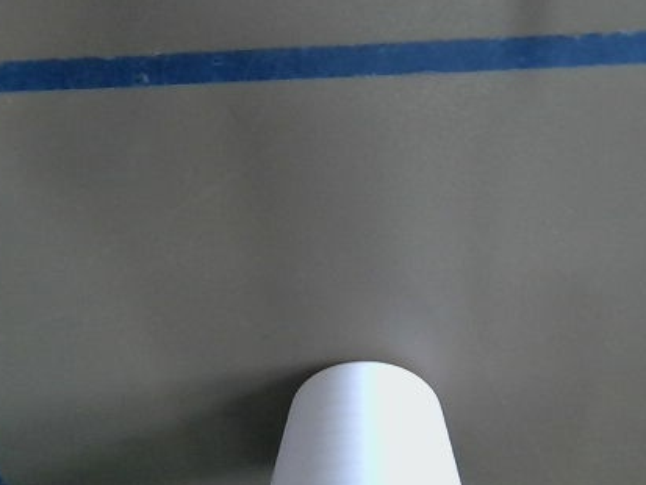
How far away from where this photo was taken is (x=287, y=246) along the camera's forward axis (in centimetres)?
23.8

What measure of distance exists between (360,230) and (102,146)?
3.25 inches

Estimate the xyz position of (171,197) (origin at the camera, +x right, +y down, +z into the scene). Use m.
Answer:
(-0.047, -0.014, 0.226)

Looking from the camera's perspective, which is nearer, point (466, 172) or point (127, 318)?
point (466, 172)

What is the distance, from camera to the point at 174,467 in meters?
0.32

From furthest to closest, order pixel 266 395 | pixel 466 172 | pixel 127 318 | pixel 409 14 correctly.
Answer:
1. pixel 266 395
2. pixel 127 318
3. pixel 466 172
4. pixel 409 14

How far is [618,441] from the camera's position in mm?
299

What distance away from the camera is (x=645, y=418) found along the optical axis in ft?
0.94

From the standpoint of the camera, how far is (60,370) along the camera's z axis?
0.28 metres

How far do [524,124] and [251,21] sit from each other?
8.2 centimetres

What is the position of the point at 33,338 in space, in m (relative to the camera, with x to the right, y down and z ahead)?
(-0.106, 0.035, 0.272)

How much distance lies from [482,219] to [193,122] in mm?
94

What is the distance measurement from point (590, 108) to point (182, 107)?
4.54 inches

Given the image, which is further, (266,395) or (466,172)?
(266,395)

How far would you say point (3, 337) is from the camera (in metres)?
0.27

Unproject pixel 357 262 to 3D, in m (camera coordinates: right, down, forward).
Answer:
(0.011, 0.006, 0.241)

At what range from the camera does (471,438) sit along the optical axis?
30.1 centimetres

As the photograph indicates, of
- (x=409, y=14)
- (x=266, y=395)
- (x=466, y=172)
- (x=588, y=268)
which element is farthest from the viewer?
(x=266, y=395)

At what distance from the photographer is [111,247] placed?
241 mm

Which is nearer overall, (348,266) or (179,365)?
(348,266)

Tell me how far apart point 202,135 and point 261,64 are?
1.17 inches

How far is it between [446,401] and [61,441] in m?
0.16

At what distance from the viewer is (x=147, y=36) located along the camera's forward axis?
0.625 feet
